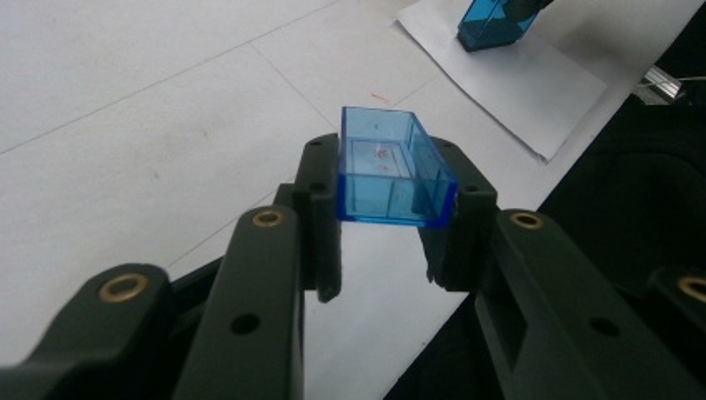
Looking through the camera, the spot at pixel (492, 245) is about 8.3 cm away.
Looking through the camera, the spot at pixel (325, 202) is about 8.4 cm away.
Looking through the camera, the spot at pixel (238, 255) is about 6.8 cm away.
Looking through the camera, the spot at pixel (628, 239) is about 23.4 cm away.
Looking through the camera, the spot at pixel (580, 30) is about 31.7 cm away.
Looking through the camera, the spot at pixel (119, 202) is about 17.0 cm away.
